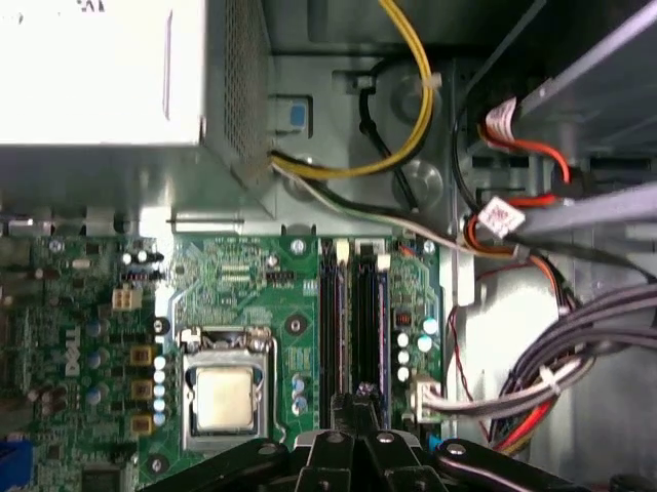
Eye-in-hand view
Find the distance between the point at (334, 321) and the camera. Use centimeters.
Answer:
22.1 centimeters.
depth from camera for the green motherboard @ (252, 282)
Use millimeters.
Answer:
225 millimeters.
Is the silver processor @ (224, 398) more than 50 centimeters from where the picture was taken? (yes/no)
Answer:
No.
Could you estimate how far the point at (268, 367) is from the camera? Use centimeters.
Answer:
21.9 centimeters.
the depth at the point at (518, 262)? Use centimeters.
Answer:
24.3 centimeters.
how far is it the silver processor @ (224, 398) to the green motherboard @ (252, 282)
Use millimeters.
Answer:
63 millimeters.
